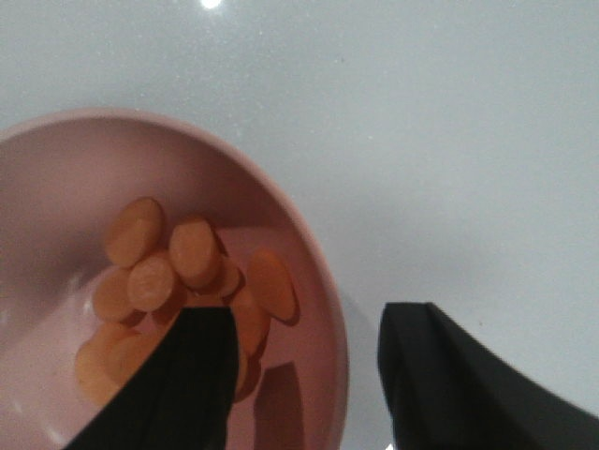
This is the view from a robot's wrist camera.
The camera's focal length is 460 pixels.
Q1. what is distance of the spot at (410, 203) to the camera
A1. 17.5 centimeters

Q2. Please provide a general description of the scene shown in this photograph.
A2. A pinkish bowl containing several orange, rounded slices that resemble carrot rests on a pale, plain surface. Two dark gripper fingers extend into the view from the lower edge, one of them over the bowl. The bowl is partly cut off by the left side of the frame.

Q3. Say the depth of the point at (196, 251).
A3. 16.5 centimeters

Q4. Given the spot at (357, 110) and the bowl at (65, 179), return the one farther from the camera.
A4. the spot at (357, 110)

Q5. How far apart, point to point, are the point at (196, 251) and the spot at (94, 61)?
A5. 9.3 centimeters

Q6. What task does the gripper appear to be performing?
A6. Possibly grasping or moving the bowl

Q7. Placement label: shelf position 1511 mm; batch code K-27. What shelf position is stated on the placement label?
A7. The stated shelf position is 1511 mm.

